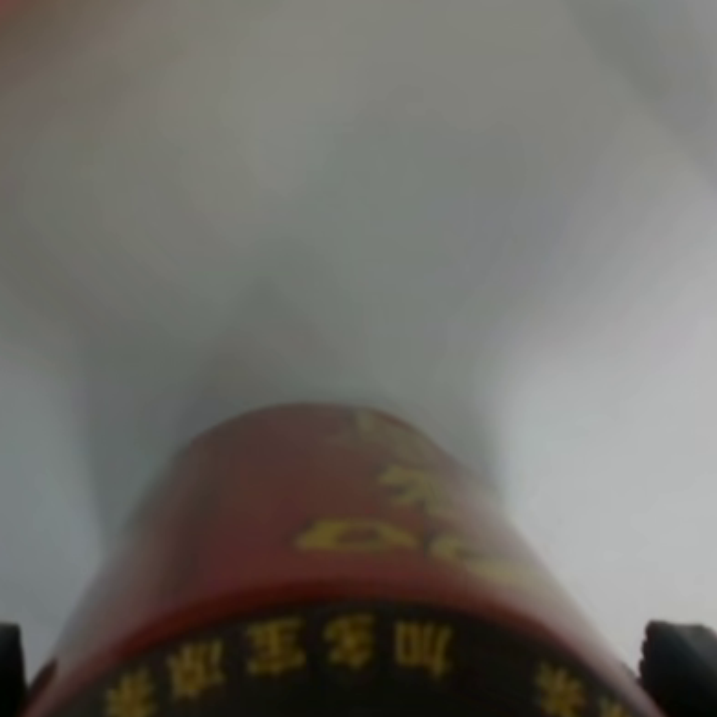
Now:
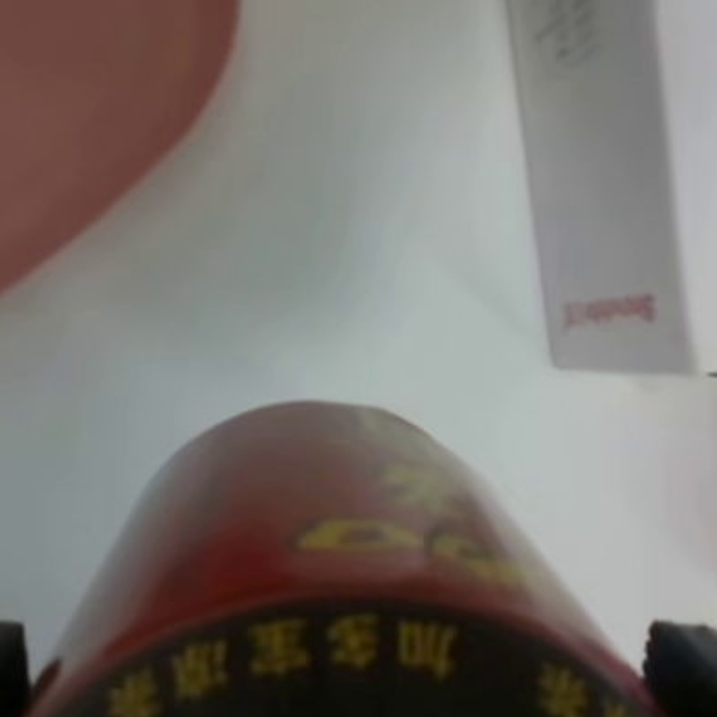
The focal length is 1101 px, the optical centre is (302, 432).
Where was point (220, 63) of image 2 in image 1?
out of view
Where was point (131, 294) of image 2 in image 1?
[115, 80]
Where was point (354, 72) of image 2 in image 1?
out of view
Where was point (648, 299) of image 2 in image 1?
out of view
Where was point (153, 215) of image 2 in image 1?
out of view
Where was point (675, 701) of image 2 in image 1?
on the gripper
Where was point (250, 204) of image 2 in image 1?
out of view
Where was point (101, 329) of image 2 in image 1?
[62, 137]
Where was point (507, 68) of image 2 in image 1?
out of view
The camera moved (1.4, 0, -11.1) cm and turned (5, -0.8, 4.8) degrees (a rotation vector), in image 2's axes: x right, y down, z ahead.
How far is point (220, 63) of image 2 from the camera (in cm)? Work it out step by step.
Same point in image 1: out of view, so can't triangulate
Depth ≈ 27.3 cm
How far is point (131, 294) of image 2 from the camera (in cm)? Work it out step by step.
Same point in image 1: (115, 80)
Lens distortion: small
With the camera's turn undone = (115, 80) rotated by (-5, 0.8, -4.8) degrees = (111, 200)
Shift in y = 200 − 294 = -94 px
Pixels from centre = 200 − 432 = -232 px
Depth = (focal length × move down − pixels from centre × move ahead) / shift = (1101 × 0 − (-232) × (-11.1)) / (-94) = (0 − 2575.2) / (-94) = -2575.2 / (-94) = 27.4 cm
